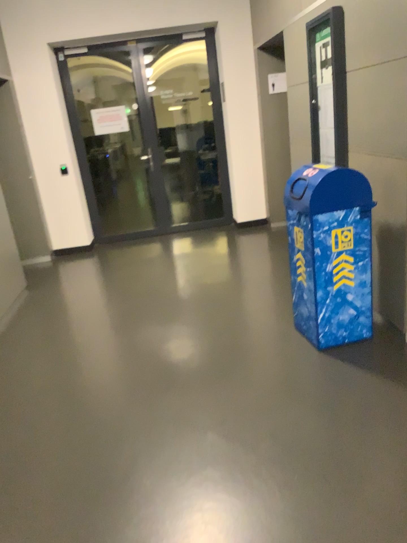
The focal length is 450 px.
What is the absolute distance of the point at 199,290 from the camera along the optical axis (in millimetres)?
4066

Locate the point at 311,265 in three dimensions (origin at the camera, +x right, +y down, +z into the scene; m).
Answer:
(0.64, 0.00, 2.66)

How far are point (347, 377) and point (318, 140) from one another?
1.90m

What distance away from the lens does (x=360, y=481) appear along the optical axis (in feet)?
5.96

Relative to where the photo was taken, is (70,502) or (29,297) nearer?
(70,502)

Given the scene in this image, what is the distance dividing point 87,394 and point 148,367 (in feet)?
1.36

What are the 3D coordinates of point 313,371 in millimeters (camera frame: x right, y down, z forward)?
(643, 611, 2625)

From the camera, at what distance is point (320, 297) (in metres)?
2.69

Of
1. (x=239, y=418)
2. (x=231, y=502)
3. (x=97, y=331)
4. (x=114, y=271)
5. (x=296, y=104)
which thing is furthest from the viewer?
(x=114, y=271)

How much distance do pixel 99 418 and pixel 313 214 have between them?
5.27ft

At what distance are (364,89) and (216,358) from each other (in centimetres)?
185

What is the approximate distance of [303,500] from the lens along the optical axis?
1.76 m

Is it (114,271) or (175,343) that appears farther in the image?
(114,271)

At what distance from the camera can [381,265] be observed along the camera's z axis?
2.69 metres

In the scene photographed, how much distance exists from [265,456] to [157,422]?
60cm

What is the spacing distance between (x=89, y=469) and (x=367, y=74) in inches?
101

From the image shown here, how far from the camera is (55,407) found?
255 centimetres

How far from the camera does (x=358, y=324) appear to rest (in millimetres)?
2717

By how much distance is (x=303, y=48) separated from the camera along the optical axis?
3551 millimetres

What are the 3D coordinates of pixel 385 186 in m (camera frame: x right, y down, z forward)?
(1.07, -0.46, 2.66)

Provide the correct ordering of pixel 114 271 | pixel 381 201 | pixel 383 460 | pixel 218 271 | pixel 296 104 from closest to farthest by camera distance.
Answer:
pixel 383 460 → pixel 381 201 → pixel 296 104 → pixel 218 271 → pixel 114 271

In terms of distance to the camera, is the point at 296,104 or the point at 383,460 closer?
the point at 383,460

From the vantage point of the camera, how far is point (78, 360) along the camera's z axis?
3051 mm
